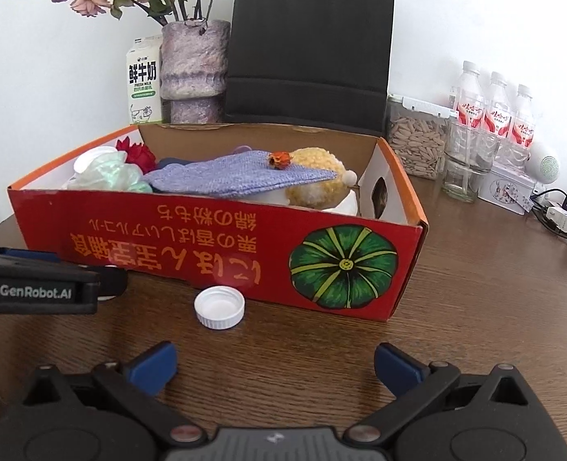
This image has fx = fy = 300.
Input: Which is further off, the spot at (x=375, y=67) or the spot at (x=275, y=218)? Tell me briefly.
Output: The spot at (x=375, y=67), I'd say.
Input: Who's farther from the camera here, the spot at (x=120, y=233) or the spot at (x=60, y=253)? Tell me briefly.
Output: The spot at (x=60, y=253) is farther.
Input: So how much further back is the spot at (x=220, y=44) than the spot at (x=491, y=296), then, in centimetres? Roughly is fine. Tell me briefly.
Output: Depth difference is 24 centimeters.
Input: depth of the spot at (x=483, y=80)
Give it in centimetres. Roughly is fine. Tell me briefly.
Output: The depth is 41 centimeters.
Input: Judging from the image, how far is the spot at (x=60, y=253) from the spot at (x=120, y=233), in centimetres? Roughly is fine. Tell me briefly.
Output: Best guess: 9 centimeters.
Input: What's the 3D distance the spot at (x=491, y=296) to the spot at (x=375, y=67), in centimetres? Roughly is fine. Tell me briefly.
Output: About 34 centimeters.
